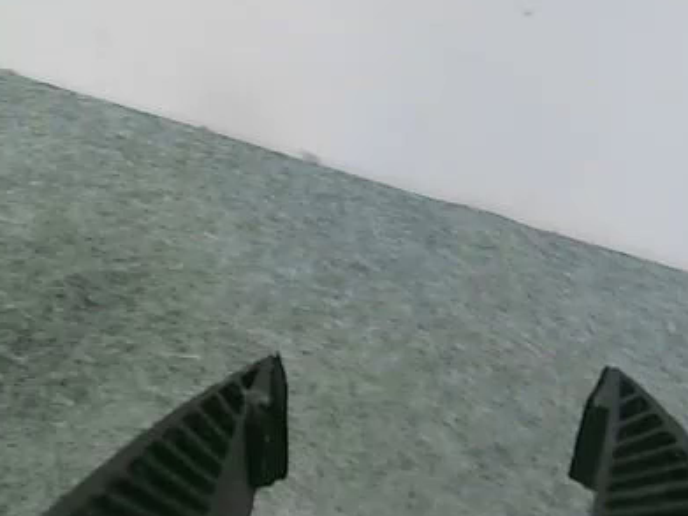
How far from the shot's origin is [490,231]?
46.4cm

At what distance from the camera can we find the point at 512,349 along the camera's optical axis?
38.8cm

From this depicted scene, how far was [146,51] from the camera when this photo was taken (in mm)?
480

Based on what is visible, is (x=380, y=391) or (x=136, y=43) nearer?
(x=380, y=391)

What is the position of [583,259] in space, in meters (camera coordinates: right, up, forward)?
(0.140, -0.001, 0.461)

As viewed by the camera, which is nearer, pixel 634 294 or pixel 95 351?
pixel 95 351

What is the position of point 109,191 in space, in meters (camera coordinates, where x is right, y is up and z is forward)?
(-0.127, 0.036, 0.432)

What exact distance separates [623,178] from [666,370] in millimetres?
121

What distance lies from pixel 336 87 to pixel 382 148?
4.8 cm

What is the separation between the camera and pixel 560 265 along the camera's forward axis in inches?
17.84

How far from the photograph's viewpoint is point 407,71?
17.84 inches

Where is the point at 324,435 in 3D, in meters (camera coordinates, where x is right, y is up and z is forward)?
(-0.008, -0.070, 0.317)

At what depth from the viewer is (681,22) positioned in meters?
0.404

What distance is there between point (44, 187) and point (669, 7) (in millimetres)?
339

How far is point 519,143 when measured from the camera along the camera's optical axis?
18.32 inches

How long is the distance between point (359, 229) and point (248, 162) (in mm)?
85

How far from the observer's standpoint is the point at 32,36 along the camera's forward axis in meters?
0.486

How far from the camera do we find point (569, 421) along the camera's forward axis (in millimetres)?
358

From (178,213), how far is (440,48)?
0.172 metres

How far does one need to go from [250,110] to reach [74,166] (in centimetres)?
11.1
